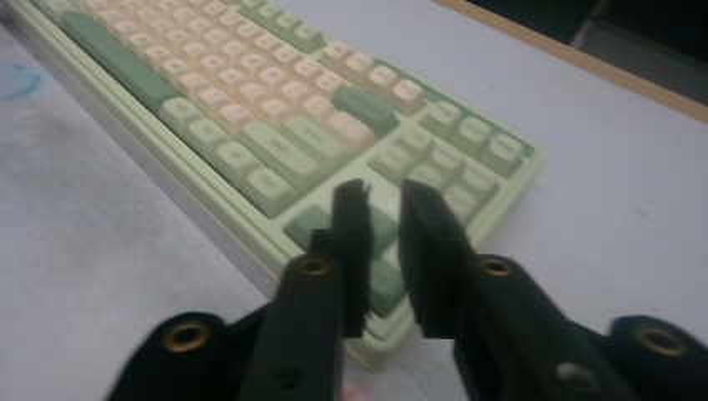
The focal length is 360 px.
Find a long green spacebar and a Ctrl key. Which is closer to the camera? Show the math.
Long green spacebar: pixel (124, 65), depth ≈ 20.5 cm
Ctrl key: pixel (266, 189), depth ≈ 16.0 cm
Compare the depths: 16.0 < 20.5
Closer to the camera: Ctrl key
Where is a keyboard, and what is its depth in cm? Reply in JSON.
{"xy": [274, 116], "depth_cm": 19.2}
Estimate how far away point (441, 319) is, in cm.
7.9
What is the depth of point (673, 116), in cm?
31.3
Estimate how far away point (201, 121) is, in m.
0.183
